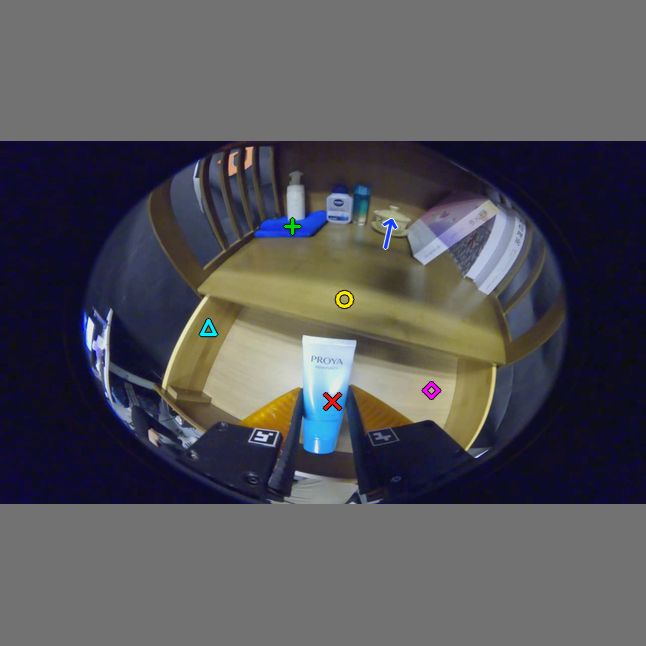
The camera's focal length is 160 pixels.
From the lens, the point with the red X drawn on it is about 120 millimeters away.
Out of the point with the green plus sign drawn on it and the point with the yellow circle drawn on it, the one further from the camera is the point with the green plus sign drawn on it.
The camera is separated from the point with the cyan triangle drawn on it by 230 millimeters.
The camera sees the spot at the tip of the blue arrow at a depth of 243 millimeters.
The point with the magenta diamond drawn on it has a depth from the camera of 228 millimeters.
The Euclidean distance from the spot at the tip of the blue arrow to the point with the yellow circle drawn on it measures 246 millimeters.
